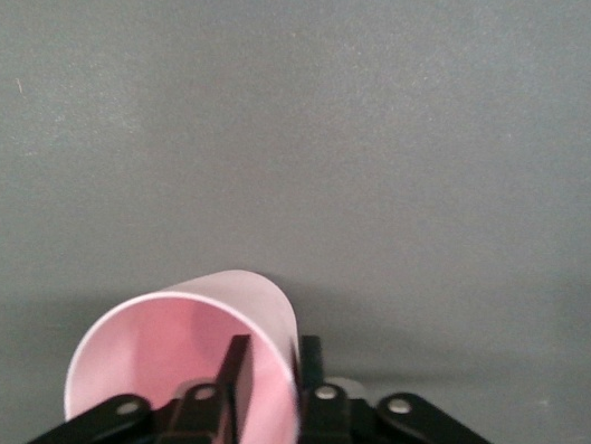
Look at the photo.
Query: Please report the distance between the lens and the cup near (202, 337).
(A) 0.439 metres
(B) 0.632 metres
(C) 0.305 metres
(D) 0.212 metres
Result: (D)
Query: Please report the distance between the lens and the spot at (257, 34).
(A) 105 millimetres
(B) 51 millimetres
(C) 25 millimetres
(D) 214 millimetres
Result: (D)
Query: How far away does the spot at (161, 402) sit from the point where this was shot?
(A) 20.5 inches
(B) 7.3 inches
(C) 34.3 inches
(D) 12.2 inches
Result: (B)
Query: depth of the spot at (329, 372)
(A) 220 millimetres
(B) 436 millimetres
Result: (A)
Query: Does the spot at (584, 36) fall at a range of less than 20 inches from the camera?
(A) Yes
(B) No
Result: (A)
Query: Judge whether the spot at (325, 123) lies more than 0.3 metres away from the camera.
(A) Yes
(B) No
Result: (B)
